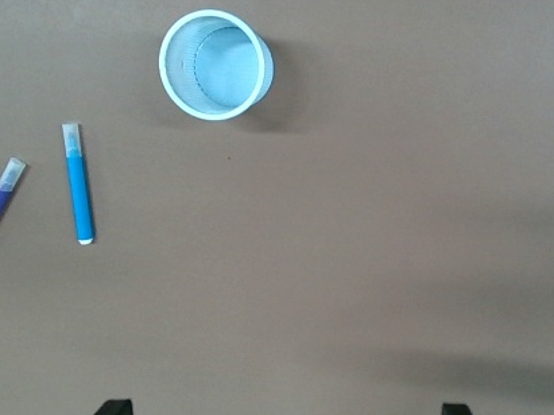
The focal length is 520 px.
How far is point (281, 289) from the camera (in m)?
0.600
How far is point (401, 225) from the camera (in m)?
0.576
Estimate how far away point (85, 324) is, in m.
0.618
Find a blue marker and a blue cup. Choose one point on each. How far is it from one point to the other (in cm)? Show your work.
Blue marker: at (72, 130), depth ≈ 55.0 cm
Blue cup: at (214, 62), depth ≈ 52.7 cm
Offset across the image ≈ 16.9 cm
Depth offset = 55.0 - 52.7 = 2.3 cm
Distance = √(offset across the image² + depth offset²) = √(16.9² + 2.3²) = 17.1 cm
